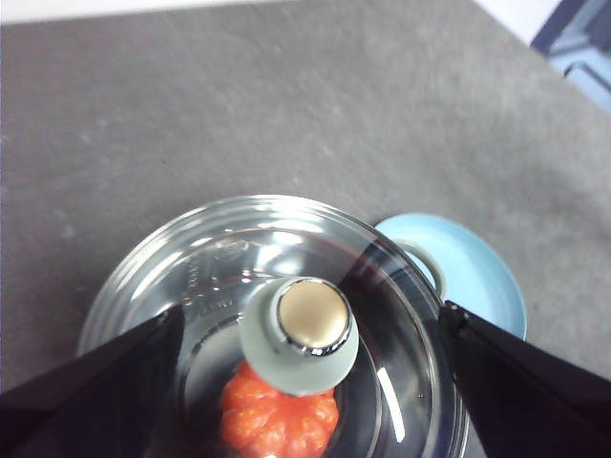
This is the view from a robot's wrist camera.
Quick check: fingertips to the knob, along the approach axis, how far? A rough figure will do.
The axial distance from the jaws to the knob is 7 cm.

How much does the wrist need to advance for the fingertips to be even with the pumpkin? A rough figure will do.
Projected onto the approach axis, the distance from the fingertips to the pumpkin comes to 9 cm.

In the wrist image, what vertical offset does the pumpkin have from the end effector's pointing axis? A rough figure will do.
The gripper's vertical error to the pumpkin, expressed in its own frame, is 13 cm down.

Operator question: is the pumpkin to the gripper's left in this view? Answer yes or no.
Yes.

